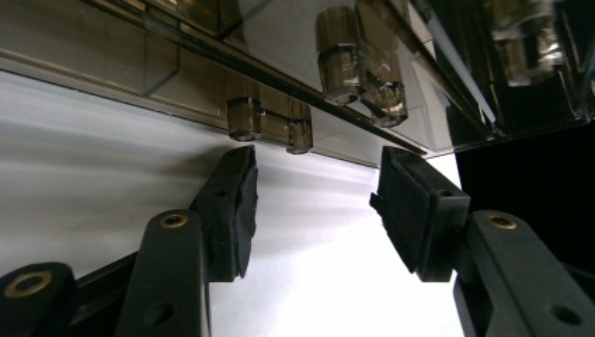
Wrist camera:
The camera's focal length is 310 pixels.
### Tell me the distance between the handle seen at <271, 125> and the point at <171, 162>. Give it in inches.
1.2 in.

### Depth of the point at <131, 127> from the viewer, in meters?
0.081 m.

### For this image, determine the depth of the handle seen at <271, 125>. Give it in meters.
0.095 m.

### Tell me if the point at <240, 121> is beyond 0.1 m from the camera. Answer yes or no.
No.

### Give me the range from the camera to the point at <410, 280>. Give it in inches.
8.0 in.

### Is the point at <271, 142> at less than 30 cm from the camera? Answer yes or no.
Yes.

